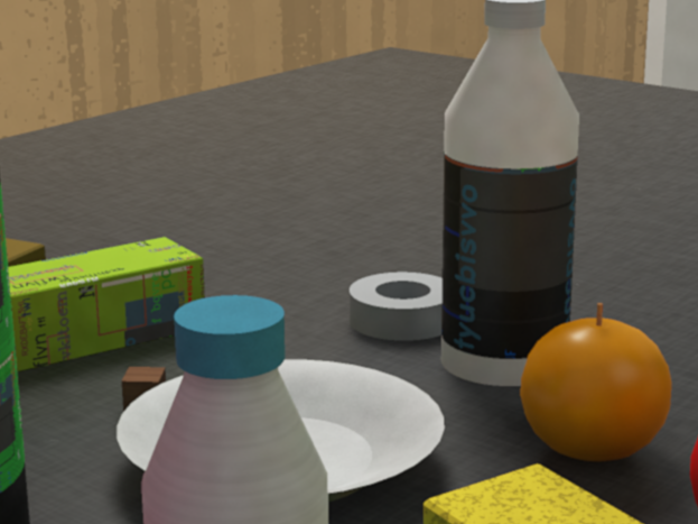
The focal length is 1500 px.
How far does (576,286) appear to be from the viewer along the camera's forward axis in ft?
3.012

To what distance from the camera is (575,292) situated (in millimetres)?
909

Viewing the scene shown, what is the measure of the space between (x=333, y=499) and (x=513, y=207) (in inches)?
7.14

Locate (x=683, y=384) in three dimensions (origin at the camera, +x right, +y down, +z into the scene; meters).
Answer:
(0.173, 0.063, 0.775)

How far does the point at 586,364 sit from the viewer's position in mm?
660

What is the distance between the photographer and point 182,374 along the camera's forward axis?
2.598ft

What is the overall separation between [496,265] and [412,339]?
0.099 meters

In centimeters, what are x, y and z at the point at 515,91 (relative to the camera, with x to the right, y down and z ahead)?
(8.2, -8.3, 73.4)

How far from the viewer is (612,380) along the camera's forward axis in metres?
0.657

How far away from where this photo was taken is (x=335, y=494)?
25.34 inches

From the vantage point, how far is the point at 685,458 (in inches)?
27.27

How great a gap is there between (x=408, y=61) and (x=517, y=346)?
871 mm

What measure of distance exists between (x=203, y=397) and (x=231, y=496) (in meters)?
0.027

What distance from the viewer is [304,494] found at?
0.411m

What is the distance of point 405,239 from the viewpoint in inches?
39.76

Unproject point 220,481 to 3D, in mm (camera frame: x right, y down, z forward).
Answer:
(-35, 59, 402)
